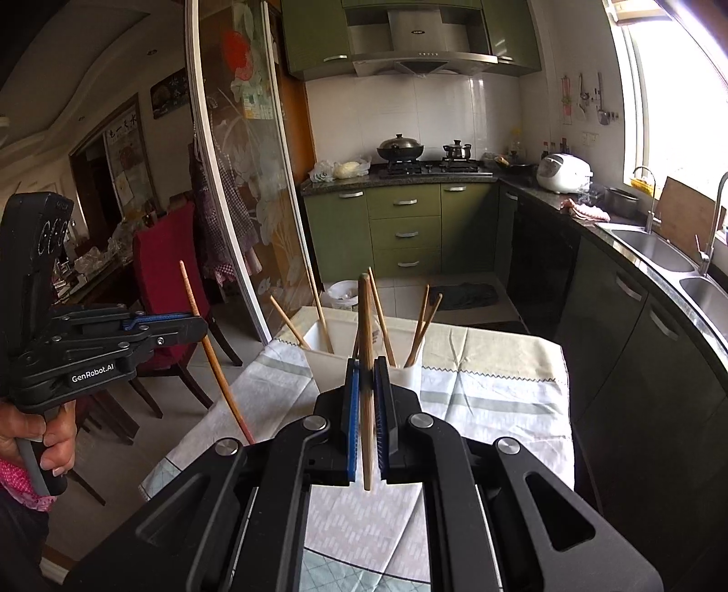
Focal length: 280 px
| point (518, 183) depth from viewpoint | 136.0 centimetres |
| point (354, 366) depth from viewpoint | 11.9 centimetres |
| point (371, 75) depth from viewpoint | 163.5 centimetres |
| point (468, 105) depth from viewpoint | 169.6 centimetres |
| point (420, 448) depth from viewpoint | 7.5 centimetres |
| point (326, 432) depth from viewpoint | 7.9 centimetres |
